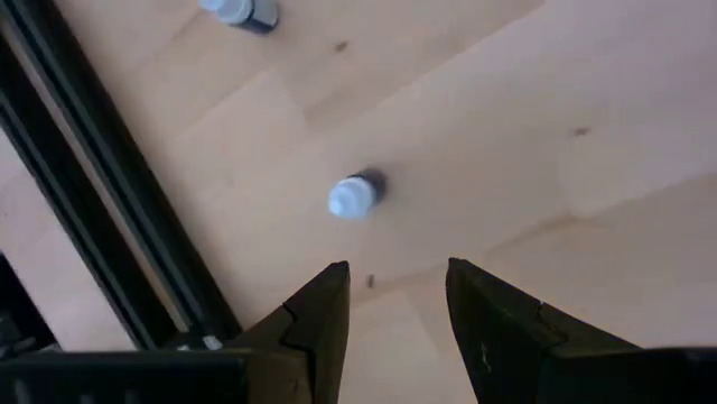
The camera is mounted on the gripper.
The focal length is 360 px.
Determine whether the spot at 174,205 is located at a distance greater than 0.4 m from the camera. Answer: nope
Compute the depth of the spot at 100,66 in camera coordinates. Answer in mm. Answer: 229 mm
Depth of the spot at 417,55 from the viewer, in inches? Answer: 6.7 in
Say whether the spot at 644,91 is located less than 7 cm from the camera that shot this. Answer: nope
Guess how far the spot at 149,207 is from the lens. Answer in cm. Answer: 22.6 cm
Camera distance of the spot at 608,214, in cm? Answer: 16.2 cm
